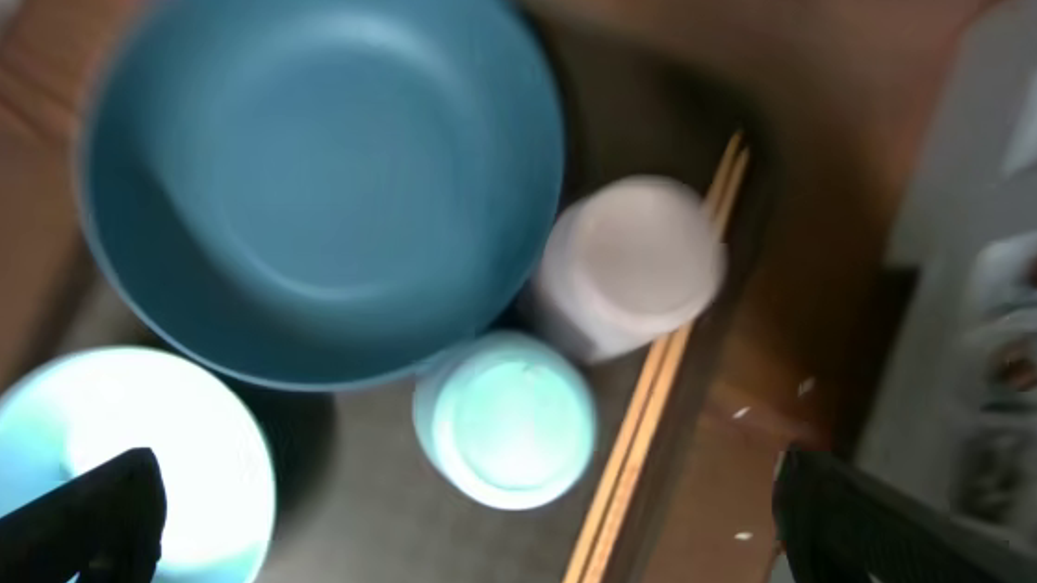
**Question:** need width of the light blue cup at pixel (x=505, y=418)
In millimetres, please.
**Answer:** It's about 60 millimetres across.

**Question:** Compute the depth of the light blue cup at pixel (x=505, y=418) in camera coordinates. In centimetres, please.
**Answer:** 20.9 centimetres from the camera.

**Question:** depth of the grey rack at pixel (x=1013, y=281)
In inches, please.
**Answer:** Depth: 9.7 inches.

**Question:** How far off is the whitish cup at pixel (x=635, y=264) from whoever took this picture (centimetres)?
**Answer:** I'd say 21.9 centimetres.

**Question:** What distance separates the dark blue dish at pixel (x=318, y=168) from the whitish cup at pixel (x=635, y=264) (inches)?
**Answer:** Around 6.5 inches, point to point.

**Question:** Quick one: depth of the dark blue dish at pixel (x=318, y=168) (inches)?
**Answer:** Its depth is about 11.8 inches.

